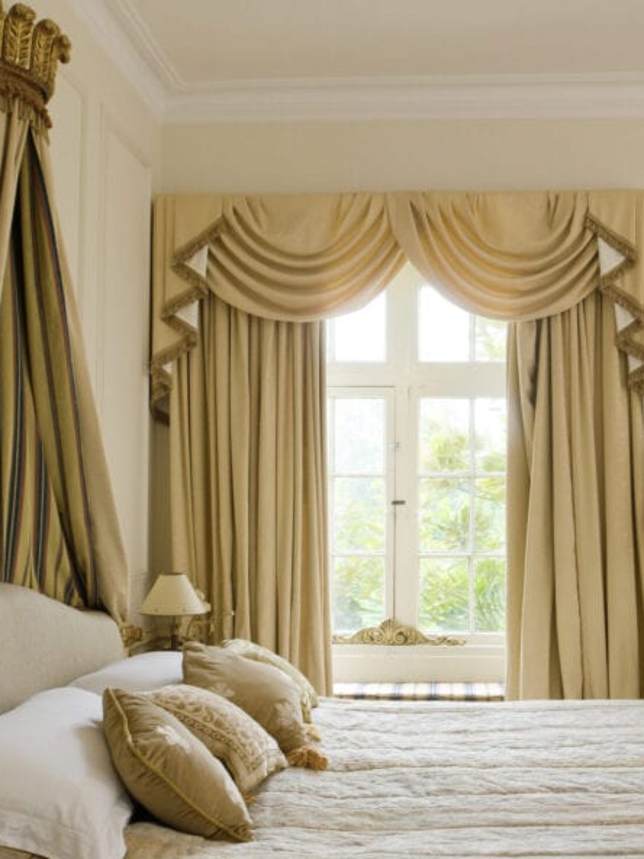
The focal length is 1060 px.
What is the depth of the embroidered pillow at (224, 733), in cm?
256.8
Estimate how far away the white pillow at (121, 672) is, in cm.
303.3
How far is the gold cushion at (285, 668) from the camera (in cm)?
339.1
